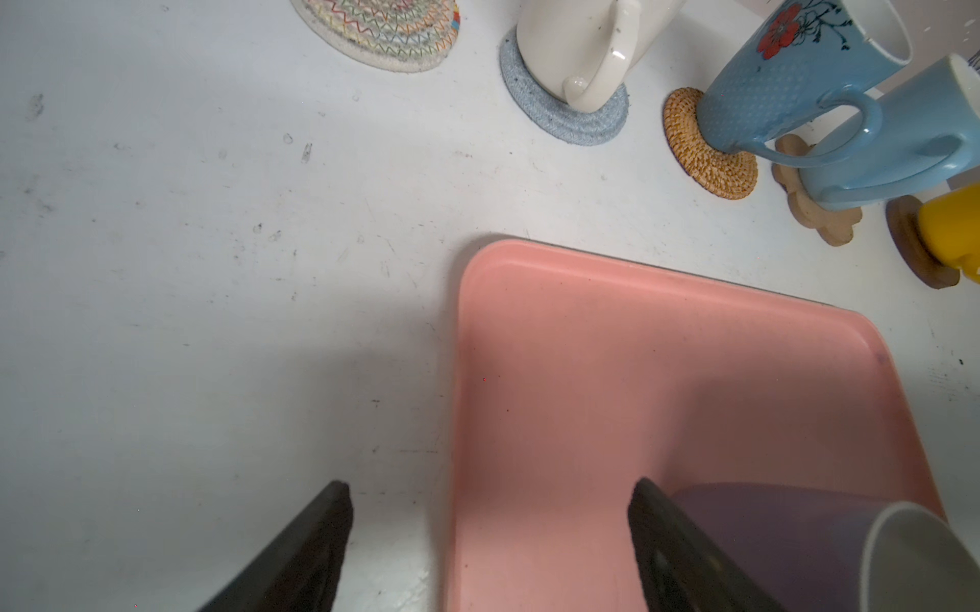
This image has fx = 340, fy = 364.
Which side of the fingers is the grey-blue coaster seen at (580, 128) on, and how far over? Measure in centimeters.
Right 6.6 cm
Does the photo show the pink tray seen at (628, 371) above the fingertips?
Yes
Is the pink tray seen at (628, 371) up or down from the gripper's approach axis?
Down
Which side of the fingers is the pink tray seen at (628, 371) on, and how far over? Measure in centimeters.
Right 8.3 cm
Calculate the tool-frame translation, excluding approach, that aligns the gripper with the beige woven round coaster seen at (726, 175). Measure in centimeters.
Right 20.7 cm and up 4.4 cm
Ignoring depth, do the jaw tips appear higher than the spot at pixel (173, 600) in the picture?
Yes
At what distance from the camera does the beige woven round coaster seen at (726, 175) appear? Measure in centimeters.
Roughly 29.7 cm
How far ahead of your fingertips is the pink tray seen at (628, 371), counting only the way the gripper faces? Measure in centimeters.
Roughly 10.1 cm
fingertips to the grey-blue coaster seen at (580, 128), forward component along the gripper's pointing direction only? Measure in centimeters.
Roughly 20.9 cm
